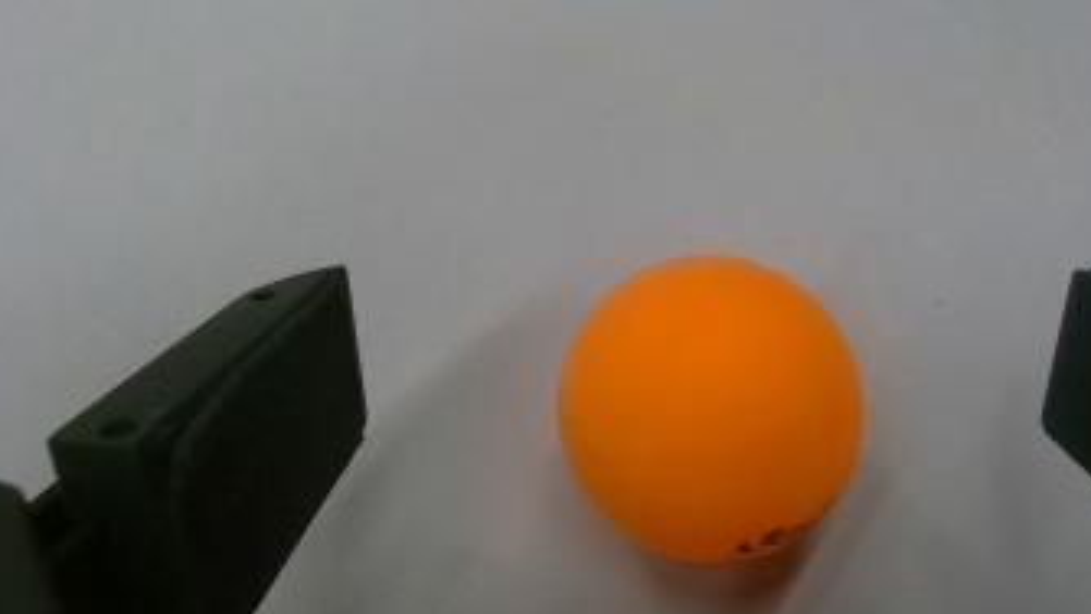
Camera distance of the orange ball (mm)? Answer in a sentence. I'd say 81 millimetres.
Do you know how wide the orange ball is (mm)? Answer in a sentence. I'd put it at 38 millimetres.
